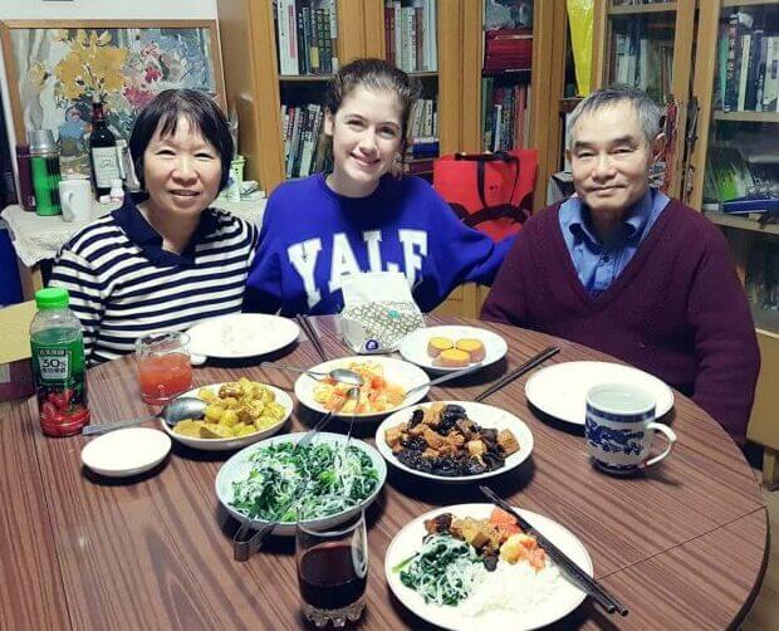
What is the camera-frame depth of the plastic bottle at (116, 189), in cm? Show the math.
Opposite edges: (117, 178), (117, 201)
Real size across the line of sight ≈ 8.9 cm
Size in the image = 201 - 178 = 23 px
Focal length ≈ 720 px
Depth = focal length × real size / size in the image = 720 × 8.9 / 23 = 278.6 cm
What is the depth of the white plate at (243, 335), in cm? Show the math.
Opposite edges: (186, 334), (300, 334)
Real size across the line of sight ≈ 24.4 cm
Size in the image = 300 - 186 = 114 px
Depth = focal length × real size / size in the image = 720 × 24.4 / 114 = 154.1 cm
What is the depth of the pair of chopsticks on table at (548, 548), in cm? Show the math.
Opposite edges: (486, 486), (622, 615)
Real size across the line of sight ≈ 20.6 cm
Size in the image = √((622 - 486)² + (615 - 486)²) = 187 px
Depth = focal length × real size / size in the image = 720 × 20.6 / 187 = 79.3 cm
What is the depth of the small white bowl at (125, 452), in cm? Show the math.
Opposite edges: (81, 461), (171, 444)
Real size across the line of sight ≈ 14.0 cm
Size in the image = √((171 - 81)² + (461 - 444)²) = 92 px
Depth = focal length × real size / size in the image = 720 × 14.0 / 92 = 109.6 cm
